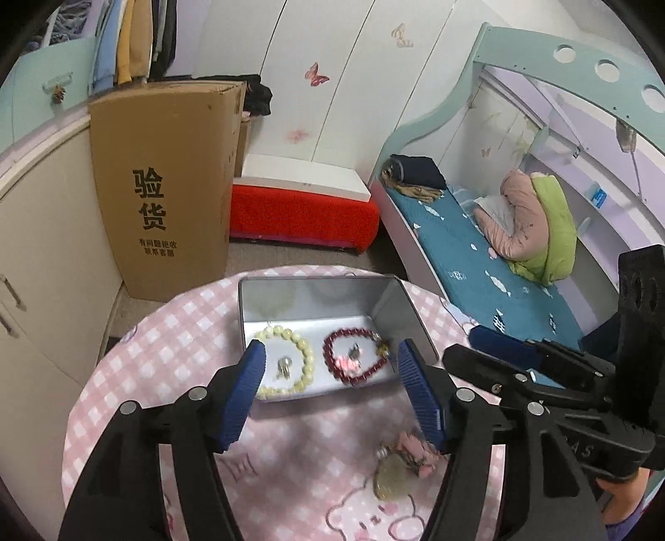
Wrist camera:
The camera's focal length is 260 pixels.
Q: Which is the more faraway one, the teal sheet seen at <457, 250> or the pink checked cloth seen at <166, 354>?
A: the teal sheet
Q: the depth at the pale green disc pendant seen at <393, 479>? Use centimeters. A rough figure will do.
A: approximately 17 cm
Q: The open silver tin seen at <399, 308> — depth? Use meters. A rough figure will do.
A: approximately 0.24 m
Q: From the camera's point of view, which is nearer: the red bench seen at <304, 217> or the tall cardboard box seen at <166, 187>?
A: the tall cardboard box
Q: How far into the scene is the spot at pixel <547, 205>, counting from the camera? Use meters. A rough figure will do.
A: approximately 1.03 m
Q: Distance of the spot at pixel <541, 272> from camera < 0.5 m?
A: nope
